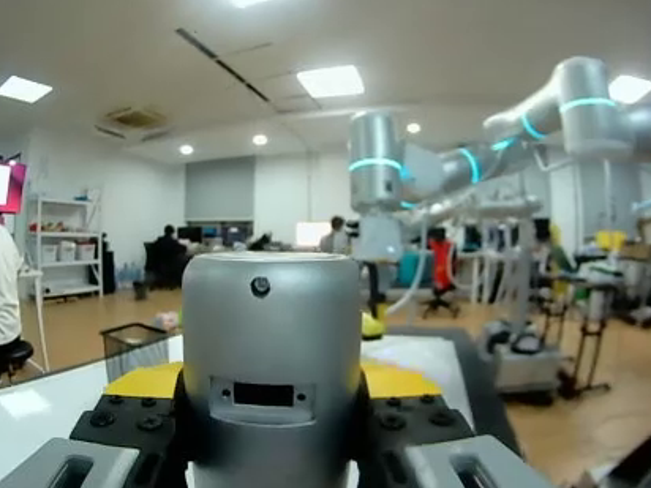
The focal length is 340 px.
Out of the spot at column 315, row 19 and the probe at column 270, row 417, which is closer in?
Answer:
the probe at column 270, row 417
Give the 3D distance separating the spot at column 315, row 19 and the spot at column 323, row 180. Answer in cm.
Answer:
about 317.3cm
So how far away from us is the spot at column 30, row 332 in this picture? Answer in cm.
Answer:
about 221.1cm
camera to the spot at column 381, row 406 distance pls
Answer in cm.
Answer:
about 8.0cm
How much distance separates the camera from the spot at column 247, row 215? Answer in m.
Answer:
about 5.578m
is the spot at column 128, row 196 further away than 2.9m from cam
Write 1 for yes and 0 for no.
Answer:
1
